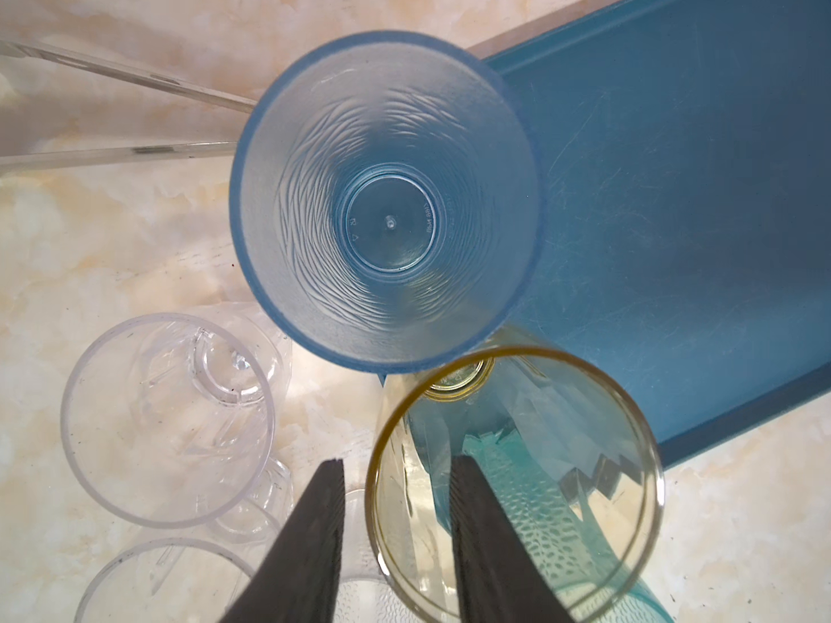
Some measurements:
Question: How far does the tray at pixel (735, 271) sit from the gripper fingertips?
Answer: 11.1 inches.

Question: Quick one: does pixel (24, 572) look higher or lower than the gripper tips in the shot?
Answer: Lower.

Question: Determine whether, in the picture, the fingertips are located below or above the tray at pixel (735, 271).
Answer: Below.

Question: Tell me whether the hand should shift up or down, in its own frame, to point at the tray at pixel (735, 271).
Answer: Down.

